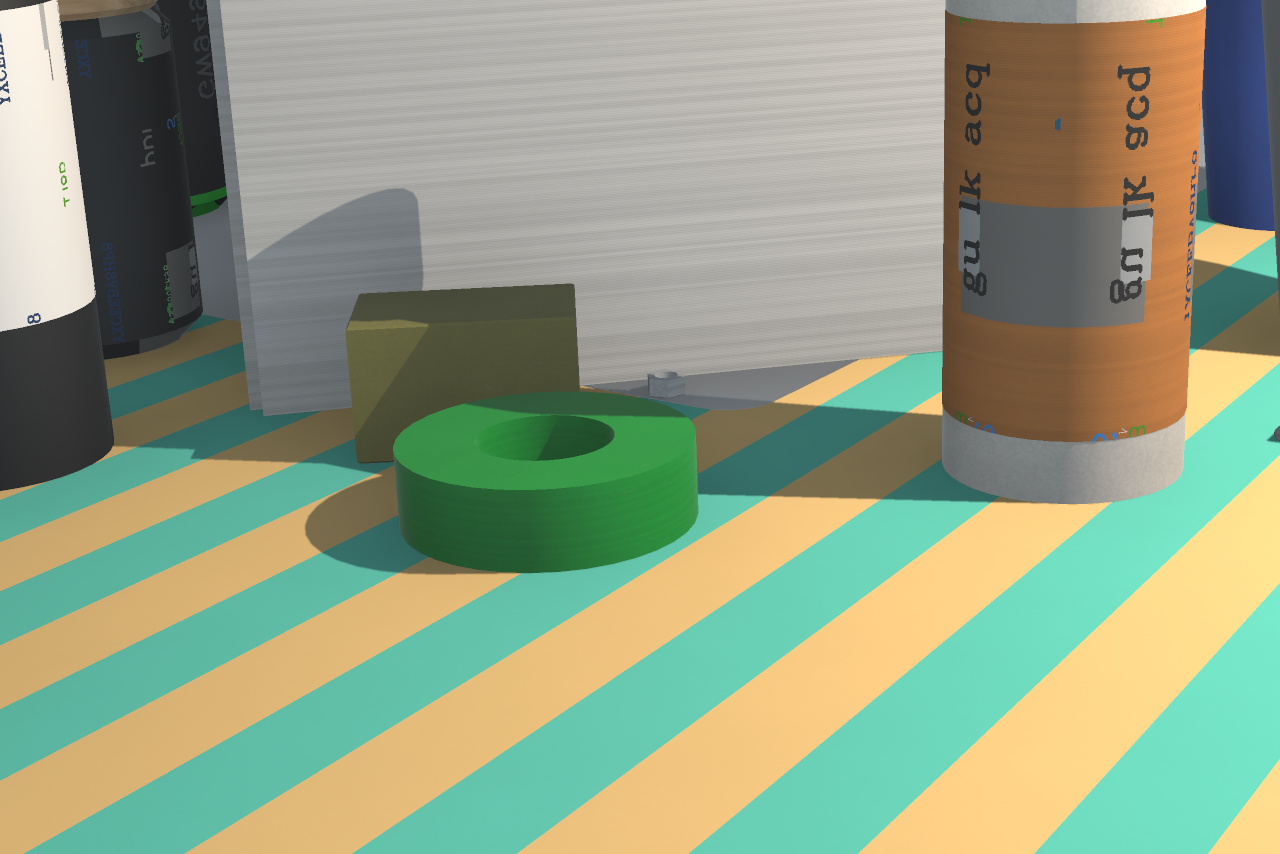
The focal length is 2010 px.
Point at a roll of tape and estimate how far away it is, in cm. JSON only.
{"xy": [546, 498], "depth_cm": 42.7}
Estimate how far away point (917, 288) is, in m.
0.57
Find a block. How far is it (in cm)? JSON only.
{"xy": [453, 354], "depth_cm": 49.5}
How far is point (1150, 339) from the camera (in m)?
0.45
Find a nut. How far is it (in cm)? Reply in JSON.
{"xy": [666, 383], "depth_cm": 54.2}
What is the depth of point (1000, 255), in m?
0.45
